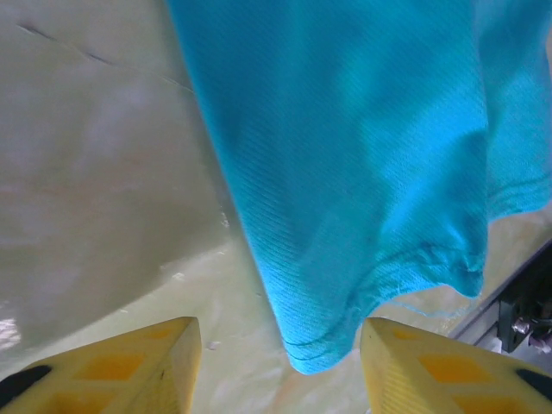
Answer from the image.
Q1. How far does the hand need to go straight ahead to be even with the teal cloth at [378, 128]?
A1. ~5.8cm

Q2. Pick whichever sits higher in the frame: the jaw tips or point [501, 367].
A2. the jaw tips

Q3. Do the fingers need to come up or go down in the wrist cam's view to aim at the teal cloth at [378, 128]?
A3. up

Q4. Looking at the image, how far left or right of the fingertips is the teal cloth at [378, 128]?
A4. 3.6cm right

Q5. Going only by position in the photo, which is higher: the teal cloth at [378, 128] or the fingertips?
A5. the teal cloth at [378, 128]

